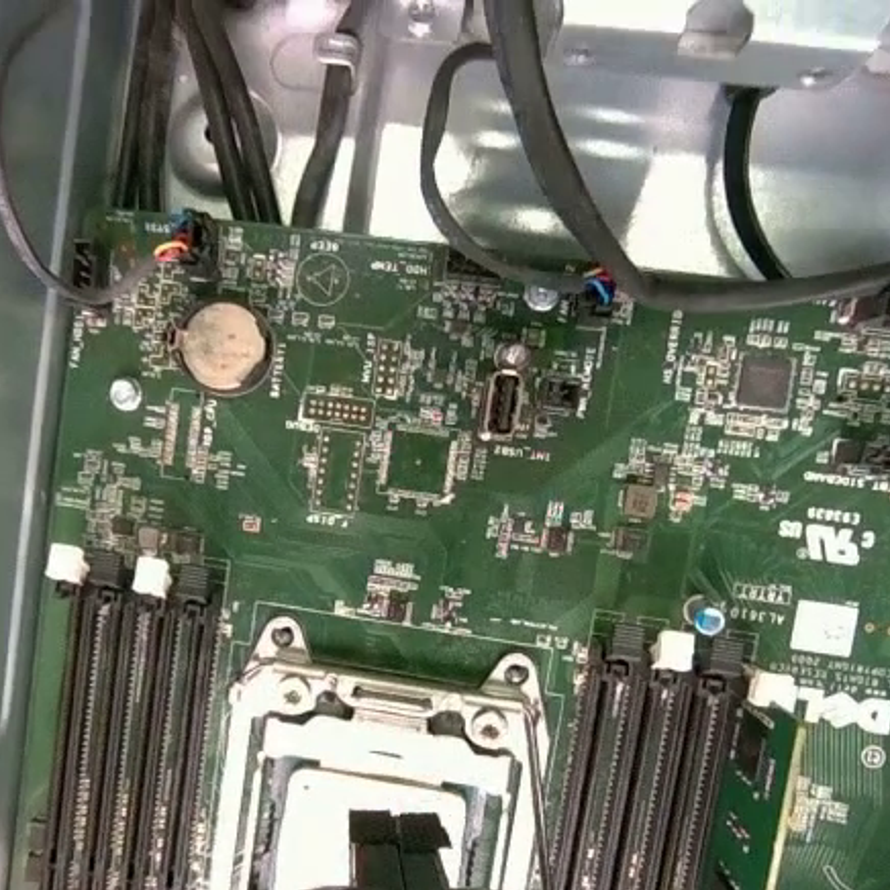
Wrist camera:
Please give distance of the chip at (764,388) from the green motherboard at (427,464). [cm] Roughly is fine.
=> 8
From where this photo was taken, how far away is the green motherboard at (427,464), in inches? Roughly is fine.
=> 7
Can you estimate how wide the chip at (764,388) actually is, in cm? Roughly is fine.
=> 1
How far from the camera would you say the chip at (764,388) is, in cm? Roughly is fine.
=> 18
